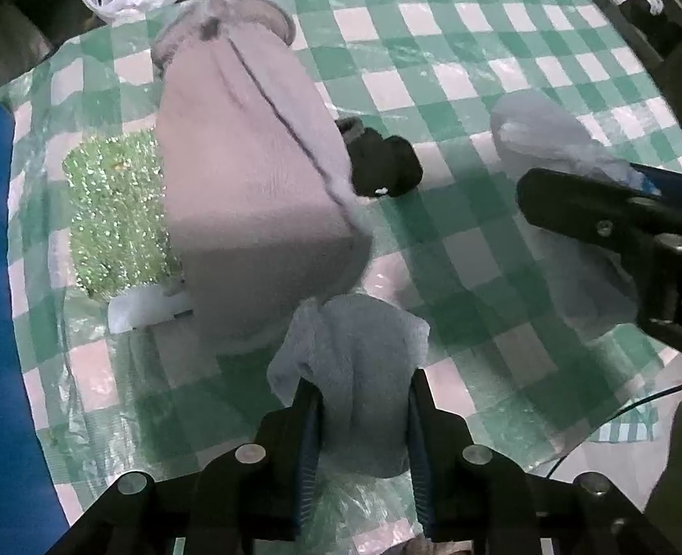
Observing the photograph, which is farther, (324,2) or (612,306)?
(324,2)

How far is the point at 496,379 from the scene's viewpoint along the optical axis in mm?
209

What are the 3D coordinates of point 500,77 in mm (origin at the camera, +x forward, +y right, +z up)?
(287, 135, 172)

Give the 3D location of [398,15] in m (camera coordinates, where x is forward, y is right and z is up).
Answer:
(0.279, 0.047, 0.223)

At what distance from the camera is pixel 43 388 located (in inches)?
6.80

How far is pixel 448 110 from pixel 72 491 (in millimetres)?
358

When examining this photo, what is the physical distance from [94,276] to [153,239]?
0.038 meters

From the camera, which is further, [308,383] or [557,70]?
[557,70]

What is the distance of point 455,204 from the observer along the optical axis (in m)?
0.251

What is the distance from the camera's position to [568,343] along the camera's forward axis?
0.718ft

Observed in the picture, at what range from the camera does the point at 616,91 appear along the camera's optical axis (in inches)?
11.73

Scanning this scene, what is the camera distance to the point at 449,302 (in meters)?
0.228

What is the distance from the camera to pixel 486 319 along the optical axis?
225 mm

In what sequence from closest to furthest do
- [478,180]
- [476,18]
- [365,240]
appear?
[365,240], [478,180], [476,18]

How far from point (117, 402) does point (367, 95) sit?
0.254 meters

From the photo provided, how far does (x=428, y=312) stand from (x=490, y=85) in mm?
203

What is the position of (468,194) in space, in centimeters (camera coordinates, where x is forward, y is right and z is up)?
(25.5, 8.6, 5.7)

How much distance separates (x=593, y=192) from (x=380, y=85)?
218 millimetres

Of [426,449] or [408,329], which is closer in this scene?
[426,449]

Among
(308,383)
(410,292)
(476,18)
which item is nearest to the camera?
(308,383)

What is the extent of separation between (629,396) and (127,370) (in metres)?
0.303

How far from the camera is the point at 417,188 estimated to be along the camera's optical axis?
25.0 centimetres

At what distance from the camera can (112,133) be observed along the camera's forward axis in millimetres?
216
